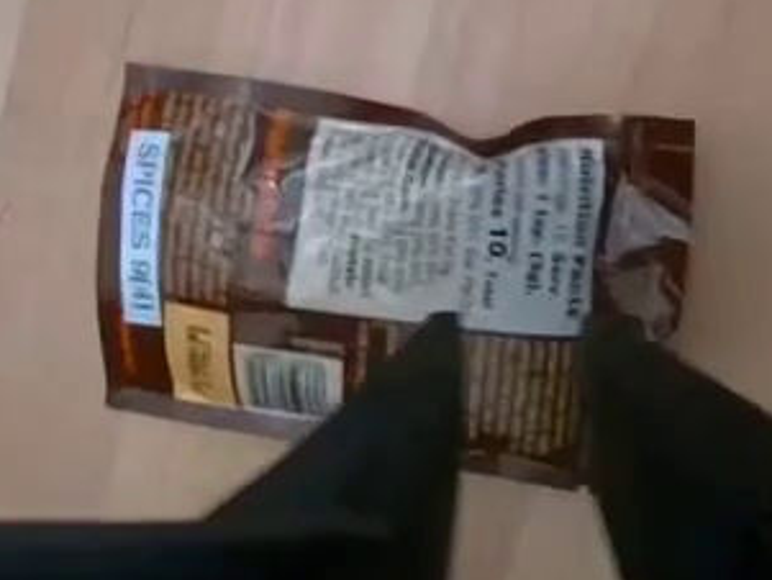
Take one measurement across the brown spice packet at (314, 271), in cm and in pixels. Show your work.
Physical size ≈ 12.1 cm
Edges: (102, 250), (678, 308)
Apparent size = √((678 − 102)² + (308 − 250)²) = 579 px
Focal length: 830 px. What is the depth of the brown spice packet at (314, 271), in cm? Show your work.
Distance from the camera = focal length × physical size ÷ apparent size = 830 × 12.1 ÷ 579 = 17.3 cm
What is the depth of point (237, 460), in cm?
18.8
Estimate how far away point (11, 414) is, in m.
0.196
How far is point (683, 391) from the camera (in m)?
0.080
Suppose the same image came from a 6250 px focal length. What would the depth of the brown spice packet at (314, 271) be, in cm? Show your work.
Distance from the camera = focal length × physical size ÷ apparent size = 6250 × 12.1 ÷ 579 = 130.6 cm
